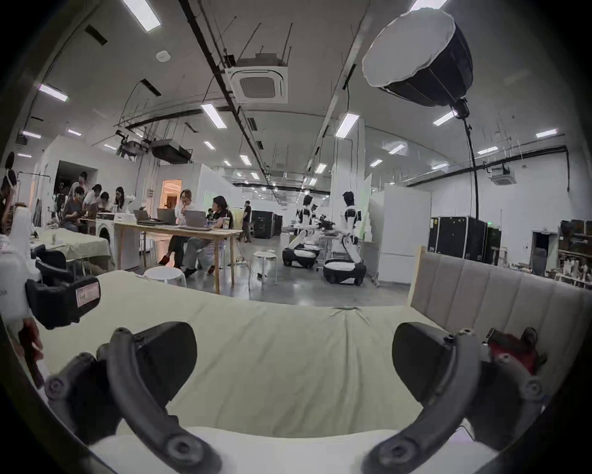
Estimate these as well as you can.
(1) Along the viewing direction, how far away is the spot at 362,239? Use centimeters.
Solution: I'd estimate 323.7 cm.
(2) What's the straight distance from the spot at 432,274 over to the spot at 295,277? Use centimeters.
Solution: 238.5 cm or so.
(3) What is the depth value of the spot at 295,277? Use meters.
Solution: Roughly 2.955 m from the viewpoint.
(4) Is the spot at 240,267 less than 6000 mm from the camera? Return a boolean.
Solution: true
